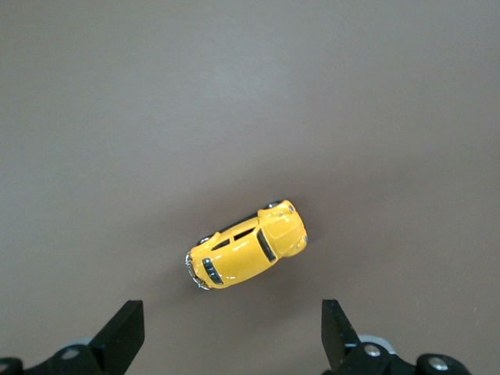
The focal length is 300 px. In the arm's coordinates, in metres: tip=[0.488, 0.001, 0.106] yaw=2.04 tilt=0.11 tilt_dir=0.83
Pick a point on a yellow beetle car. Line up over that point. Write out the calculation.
Yellow beetle car: pixel (244, 249)
Where the gripper would land: (235, 247)
Gap right in the picture ≈ 0.007 m
Gap up in the picture ≈ -0.002 m
Picture right, in the arm's axes = (cos(yaw), sin(yaw)) = (cos(2.04), sin(2.04)) = (-0.452, 0.892)
Picture up, in the arm's axes = (-sin(yaw), cos(yaw)) = (-0.892, -0.452)
Move = gap right × picture right + gap up × picture up = 0.007 × (-0.452, 0.892) + (-0.002) × (-0.892, -0.452) = (-0.001, 0.007) m
Target = tip + move = (0.488, 0.001) + (-0.001, 0.007) = (0.487, 0.008) m
Length of the move = √((-0.001)² + 0.007²) = 0.007 m
Lined up to begin with (within 0.02 m)? 0.007 < 0.02, so yes
